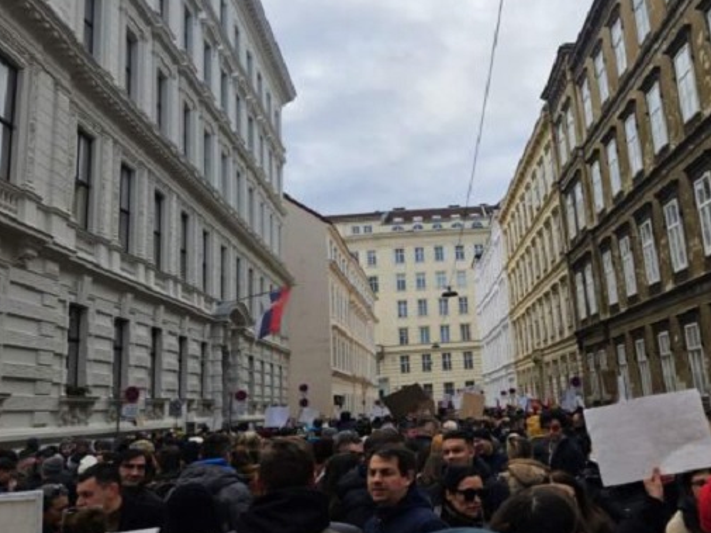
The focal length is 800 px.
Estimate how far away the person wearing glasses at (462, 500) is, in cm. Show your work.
Edges: (462, 466), (462, 526)
Physical size ≈ 34.6 cm
Size in the image = 526 - 466 = 60 px
Distance = focal length * physical size / size in the image = 800 * 34.6 / 60 = 461.3 cm
